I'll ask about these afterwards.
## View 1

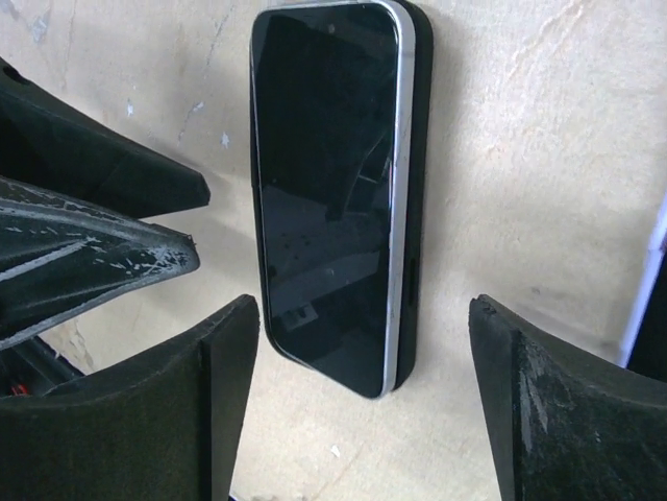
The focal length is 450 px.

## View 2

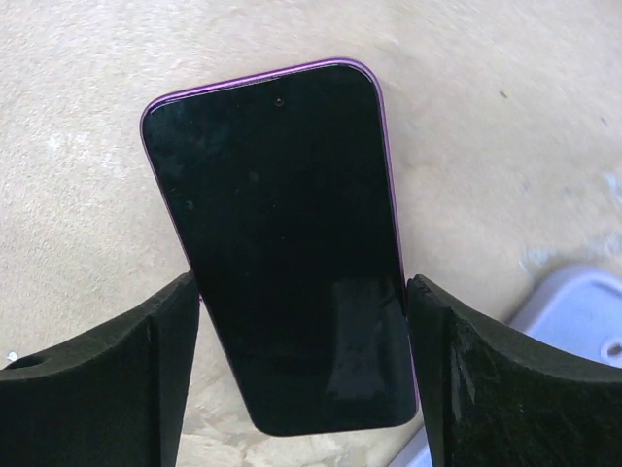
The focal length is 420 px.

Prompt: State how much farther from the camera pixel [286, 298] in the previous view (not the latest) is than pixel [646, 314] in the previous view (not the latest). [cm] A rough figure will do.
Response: 8 centimeters

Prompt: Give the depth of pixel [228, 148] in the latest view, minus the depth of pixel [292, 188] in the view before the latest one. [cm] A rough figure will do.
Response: -6 centimeters

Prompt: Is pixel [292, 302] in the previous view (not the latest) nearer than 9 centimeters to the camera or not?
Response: no

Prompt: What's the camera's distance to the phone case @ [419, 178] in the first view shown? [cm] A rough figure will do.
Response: 16 centimeters

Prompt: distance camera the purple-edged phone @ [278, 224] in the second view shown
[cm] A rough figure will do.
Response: 13 centimeters

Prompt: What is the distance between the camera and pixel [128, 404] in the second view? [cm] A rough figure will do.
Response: 9 centimeters

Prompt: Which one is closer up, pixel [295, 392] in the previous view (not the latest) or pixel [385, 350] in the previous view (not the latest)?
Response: pixel [385, 350] in the previous view (not the latest)

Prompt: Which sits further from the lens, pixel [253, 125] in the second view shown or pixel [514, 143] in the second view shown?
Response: pixel [514, 143] in the second view shown

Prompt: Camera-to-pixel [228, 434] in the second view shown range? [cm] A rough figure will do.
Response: 19 centimeters

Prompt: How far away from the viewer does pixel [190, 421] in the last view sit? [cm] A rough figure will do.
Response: 19 centimeters

